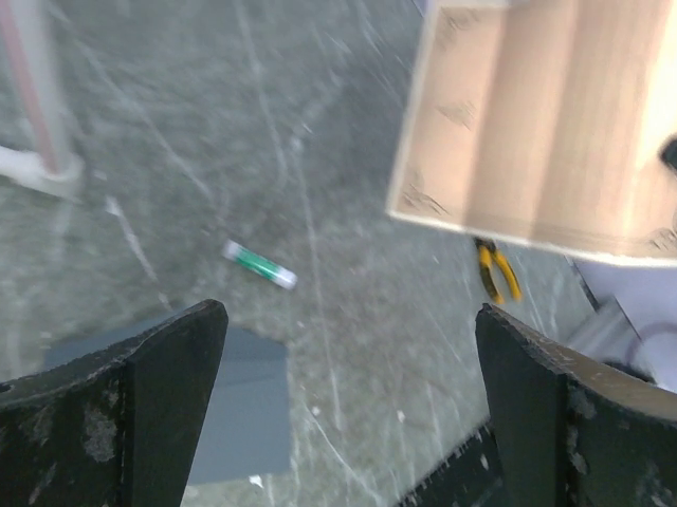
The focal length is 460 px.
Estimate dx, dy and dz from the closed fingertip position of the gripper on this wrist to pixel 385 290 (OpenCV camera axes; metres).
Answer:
(0.057, 0.030, 0.433)

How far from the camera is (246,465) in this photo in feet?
1.47

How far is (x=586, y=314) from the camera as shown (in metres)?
0.74

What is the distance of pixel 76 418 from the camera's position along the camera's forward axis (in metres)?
0.08

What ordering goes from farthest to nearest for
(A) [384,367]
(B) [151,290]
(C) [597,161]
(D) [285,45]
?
(D) [285,45] → (A) [384,367] → (B) [151,290] → (C) [597,161]

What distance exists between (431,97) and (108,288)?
34.5cm

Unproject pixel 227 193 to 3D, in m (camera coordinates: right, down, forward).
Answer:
(-0.127, -0.069, 0.537)

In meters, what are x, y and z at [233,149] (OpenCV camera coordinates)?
(-0.126, -0.125, 0.560)

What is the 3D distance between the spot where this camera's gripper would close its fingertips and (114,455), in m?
0.08

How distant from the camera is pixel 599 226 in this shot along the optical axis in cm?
26.4

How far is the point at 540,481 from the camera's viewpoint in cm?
9.1

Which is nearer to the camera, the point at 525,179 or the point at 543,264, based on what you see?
the point at 525,179

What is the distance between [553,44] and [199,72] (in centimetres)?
43.4

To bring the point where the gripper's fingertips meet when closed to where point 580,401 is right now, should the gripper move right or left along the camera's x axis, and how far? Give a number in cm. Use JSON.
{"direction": "right", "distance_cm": 3.7}

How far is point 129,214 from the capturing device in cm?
48.3

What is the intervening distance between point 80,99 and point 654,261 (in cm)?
55.1

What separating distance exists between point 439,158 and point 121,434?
0.30 meters

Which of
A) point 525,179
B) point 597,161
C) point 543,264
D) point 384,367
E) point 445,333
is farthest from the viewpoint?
point 543,264

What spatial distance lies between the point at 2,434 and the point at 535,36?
343 mm

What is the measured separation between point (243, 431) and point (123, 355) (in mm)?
393

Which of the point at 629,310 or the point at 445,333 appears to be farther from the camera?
the point at 629,310

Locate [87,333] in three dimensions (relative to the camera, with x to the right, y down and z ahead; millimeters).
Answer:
(-229, 73, 431)

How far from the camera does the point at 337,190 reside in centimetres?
60.5

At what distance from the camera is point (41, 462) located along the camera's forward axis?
0.226 ft

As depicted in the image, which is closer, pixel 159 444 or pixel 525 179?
pixel 159 444

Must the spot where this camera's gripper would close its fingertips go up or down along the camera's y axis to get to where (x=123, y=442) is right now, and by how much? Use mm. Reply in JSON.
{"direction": "down", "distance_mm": 18}

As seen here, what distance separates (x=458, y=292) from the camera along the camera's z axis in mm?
633
